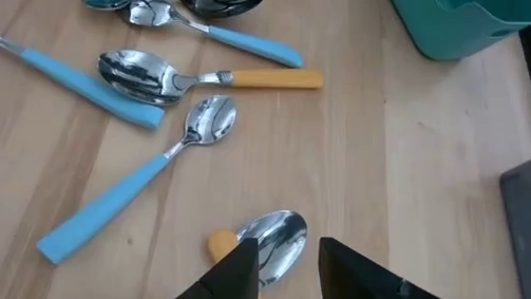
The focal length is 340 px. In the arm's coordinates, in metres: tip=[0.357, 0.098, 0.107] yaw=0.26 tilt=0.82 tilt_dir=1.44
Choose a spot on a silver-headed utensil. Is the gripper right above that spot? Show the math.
Silver-headed utensil: pixel (141, 75)
Spot straight below the gripper: (201, 288)
Error right in the picture ≈ -0.052 m
Error up in the picture ≈ 0.127 m
Picture right, in the arm's axes = (cos(yaw), sin(yaw)) = (cos(0.26), sin(0.26)) = (0.966, 0.257)
Picture up, in the arm's axes = (-sin(yaw), cos(yaw)) = (-0.257, 0.966)
Move = error right * picture right + error up * picture up = -0.052 * (0.966, 0.257) + 0.127 * (-0.257, 0.966) = (-0.083, 0.109) m
Goal = tip + move = (0.357, 0.098) + (-0.083, 0.109) = (0.274, 0.207) m
Distance to move = sqrt((-0.083)^2 + 0.109^2) = 0.137 m
Lined up (within 0.02 m)? 0.137 >= 0.02, so no
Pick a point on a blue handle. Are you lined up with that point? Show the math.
Blue handle: pixel (76, 231)
Spot straight below the gripper: (201, 288)
Error right in the picture ≈ -0.072 m
Error up in the picture ≈ 0.024 m
Picture right, in the arm's axes = (cos(yaw), sin(yaw)) = (cos(0.26), sin(0.26)) = (0.966, 0.257)
Picture up, in the arm's axes = (-sin(yaw), cos(yaw)) = (-0.257, 0.966)
Move = error right * picture right + error up * picture up = -0.072 * (0.966, 0.257) + 0.024 * (-0.257, 0.966) = (-0.076, 0.005) m
Goal = tip + move = (0.357, 0.098) + (-0.076, 0.005) = (0.281, 0.103) m
Distance to move = sqrt((-0.076)^2 + 0.005^2) = 0.076 m
Lined up (within 0.02 m)? 0.076 >= 0.02, so no
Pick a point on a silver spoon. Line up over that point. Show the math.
Silver spoon: pixel (209, 120)
Spot straight below the gripper: (201, 288)
Error right in the picture ≈ -0.005 m (measured in the arm's xy plane; from this camera angle, the point appears right of the landing spot)
Error up in the picture ≈ 0.111 m
Picture right, in the arm's axes = (cos(yaw), sin(yaw)) = (cos(0.26), sin(0.26)) = (0.966, 0.257)
Picture up, in the arm's axes = (-sin(yaw), cos(yaw)) = (-0.257, 0.966)
Move = error right * picture right + error up * picture up = -0.005 * (0.966, 0.257) + 0.111 * (-0.257, 0.966) = (-0.033, 0.106) m
Goal = tip + move = (0.357, 0.098) + (-0.033, 0.106) = (0.324, 0.204) m
Distance to move = sqrt((-0.033)^2 + 0.106^2) = 0.111 m
Lined up before moving (within 0.02 m)? 0.111 >= 0.02, so no
